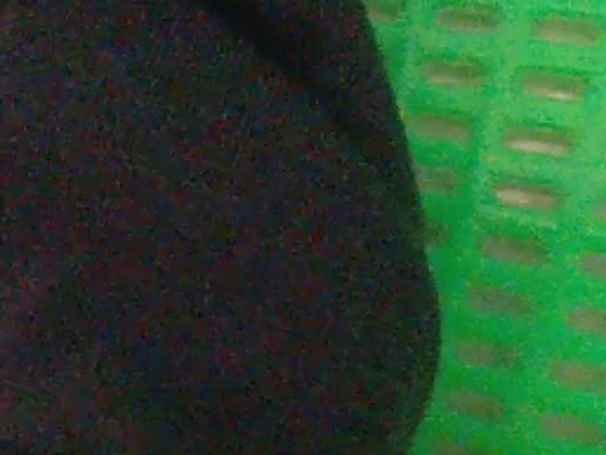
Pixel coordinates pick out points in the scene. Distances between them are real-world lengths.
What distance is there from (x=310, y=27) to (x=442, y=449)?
0.063 meters

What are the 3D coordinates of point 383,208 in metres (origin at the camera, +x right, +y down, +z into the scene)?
(0.007, -0.001, 0.082)

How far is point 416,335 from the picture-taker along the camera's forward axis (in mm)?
81

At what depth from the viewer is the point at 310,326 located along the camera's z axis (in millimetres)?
77

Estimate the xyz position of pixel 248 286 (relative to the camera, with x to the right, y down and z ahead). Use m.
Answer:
(-0.005, 0.005, 0.076)

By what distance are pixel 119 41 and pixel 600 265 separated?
0.067m

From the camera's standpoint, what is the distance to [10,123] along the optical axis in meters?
0.079

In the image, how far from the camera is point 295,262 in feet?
0.253

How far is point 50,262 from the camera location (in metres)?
0.078

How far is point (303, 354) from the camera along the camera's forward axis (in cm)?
7.6

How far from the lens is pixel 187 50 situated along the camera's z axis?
0.261ft

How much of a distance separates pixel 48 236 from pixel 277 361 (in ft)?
0.073

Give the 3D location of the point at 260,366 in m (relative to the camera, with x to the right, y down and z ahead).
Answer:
(-0.004, 0.011, 0.075)

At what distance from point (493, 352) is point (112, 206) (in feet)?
0.202

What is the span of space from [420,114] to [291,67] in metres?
0.043

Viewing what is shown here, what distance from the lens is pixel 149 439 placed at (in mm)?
72

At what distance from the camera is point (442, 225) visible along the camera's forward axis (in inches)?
4.84
